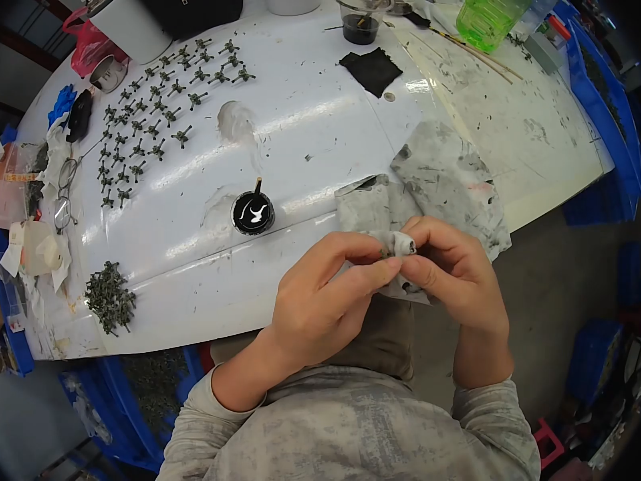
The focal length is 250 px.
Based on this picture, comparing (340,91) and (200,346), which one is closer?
(340,91)

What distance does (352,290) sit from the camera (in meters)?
0.130

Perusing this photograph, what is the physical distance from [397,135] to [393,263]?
0.152 metres

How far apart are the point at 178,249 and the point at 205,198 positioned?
0.064m

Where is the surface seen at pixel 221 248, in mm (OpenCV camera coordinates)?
(-100, 8, 236)

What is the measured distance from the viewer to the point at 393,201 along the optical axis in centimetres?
23.0

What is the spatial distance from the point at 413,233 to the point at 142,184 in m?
0.300

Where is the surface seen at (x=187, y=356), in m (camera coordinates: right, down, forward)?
(-0.302, 0.266, 0.460)

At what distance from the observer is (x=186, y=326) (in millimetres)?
237

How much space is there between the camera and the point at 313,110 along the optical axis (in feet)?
0.774

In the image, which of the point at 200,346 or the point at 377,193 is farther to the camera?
the point at 200,346

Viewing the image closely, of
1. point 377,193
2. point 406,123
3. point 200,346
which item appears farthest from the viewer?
point 200,346

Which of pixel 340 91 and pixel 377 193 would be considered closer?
pixel 377 193

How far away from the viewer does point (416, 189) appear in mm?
219

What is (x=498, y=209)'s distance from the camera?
0.737ft

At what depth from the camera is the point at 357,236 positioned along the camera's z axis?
6.00 inches

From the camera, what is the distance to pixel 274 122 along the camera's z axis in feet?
0.778

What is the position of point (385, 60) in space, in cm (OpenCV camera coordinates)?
(8.4, -22.1, 23.5)

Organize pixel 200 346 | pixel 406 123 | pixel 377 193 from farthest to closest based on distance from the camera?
pixel 200 346 → pixel 406 123 → pixel 377 193

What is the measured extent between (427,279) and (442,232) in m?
0.035

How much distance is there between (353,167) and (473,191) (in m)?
0.137

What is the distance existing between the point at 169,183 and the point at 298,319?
22.0cm

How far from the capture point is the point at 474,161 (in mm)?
222
